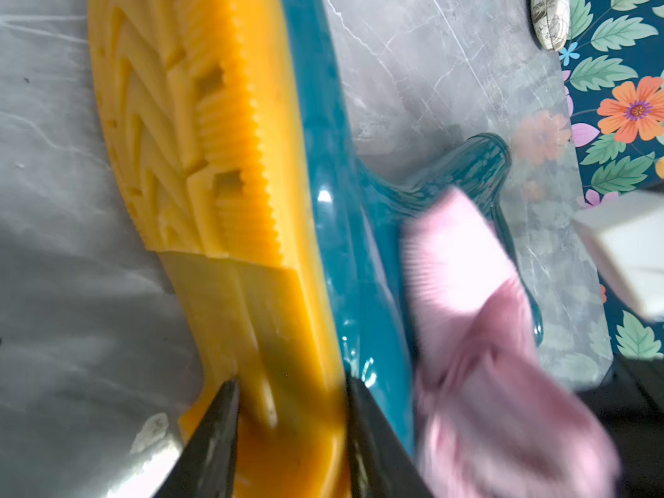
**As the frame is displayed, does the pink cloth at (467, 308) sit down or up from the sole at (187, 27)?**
down

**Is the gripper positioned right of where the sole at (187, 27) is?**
Yep.

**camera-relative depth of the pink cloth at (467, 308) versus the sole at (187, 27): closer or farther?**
farther

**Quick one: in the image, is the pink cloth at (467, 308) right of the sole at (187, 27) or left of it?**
right

